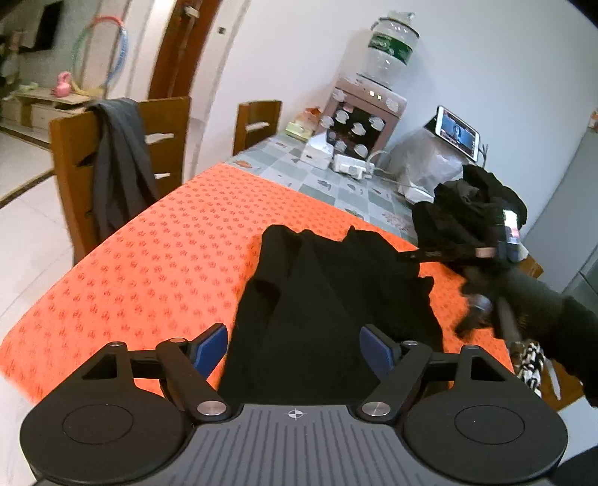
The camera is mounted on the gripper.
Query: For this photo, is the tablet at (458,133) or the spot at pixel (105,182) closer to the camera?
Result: The closer one is the spot at pixel (105,182).
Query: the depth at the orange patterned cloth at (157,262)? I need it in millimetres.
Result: 340 millimetres, roughly.
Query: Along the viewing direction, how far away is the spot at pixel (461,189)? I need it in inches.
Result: It's 23.1 inches away.
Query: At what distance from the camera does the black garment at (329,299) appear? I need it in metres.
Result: It's 0.360 metres away.
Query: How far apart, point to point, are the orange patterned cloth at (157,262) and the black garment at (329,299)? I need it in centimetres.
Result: Around 23.2 centimetres.
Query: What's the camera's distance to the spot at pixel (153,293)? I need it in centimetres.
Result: Depth: 30.1 centimetres.
